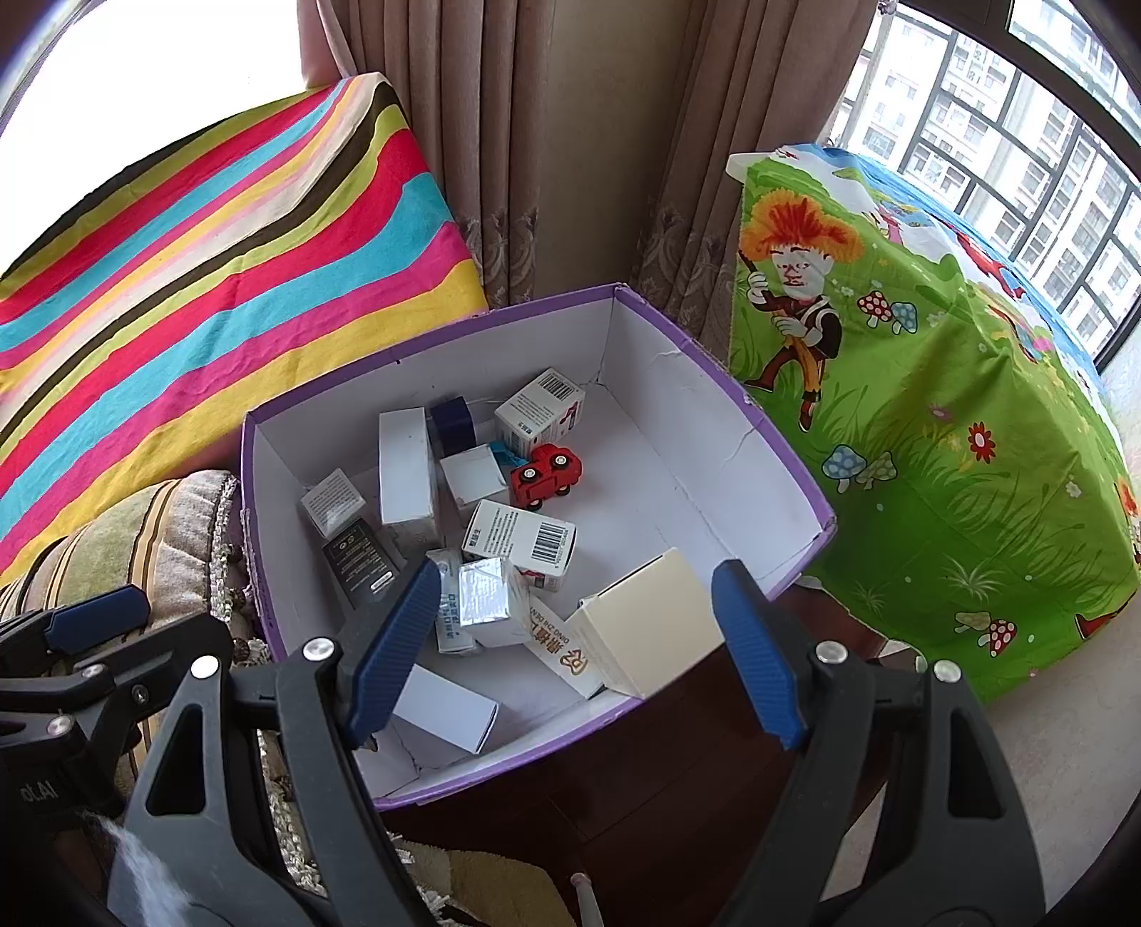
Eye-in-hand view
Query: Is the red toy car's width under 0.09 metres?
Result: yes
Query: how long is the thing, the red toy car
Result: 0.055 metres
Query: Which sits closer to the camera, the cream box or the green cartoon-print cloth, in this frame?
Result: the cream box
Query: Who's closer to the camera, the black carton or the red toy car?
Result: the black carton
Query: What's the spatial distance between the cream box seen at (649, 620) and the green cartoon-print cloth seen at (927, 398)?
Result: 0.354 metres
